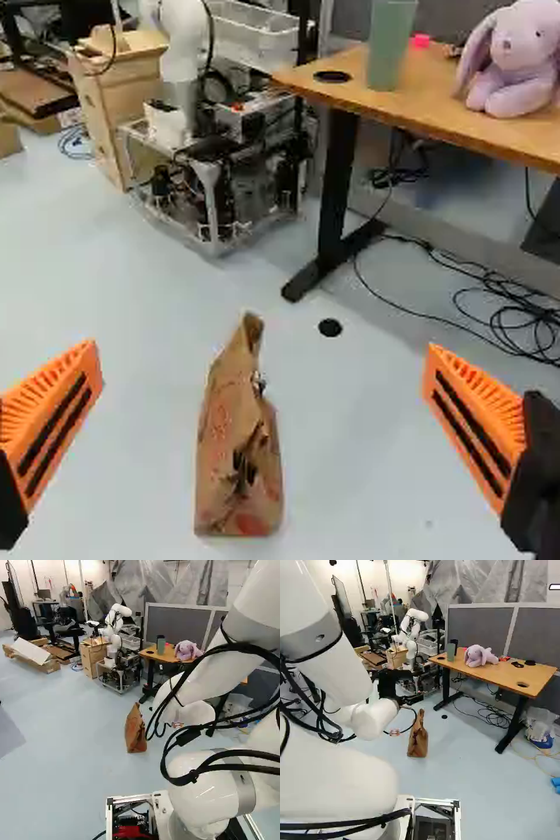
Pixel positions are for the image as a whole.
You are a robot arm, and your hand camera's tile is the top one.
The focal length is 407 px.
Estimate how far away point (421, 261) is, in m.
1.520
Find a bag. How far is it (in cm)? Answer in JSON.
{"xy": [239, 443], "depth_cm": 69.8}
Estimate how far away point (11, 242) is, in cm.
159.2
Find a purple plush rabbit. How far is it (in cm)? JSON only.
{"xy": [531, 58], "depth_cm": 70.5}
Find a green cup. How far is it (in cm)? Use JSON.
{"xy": [389, 36], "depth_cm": 82.8}
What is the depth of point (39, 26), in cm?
403.0
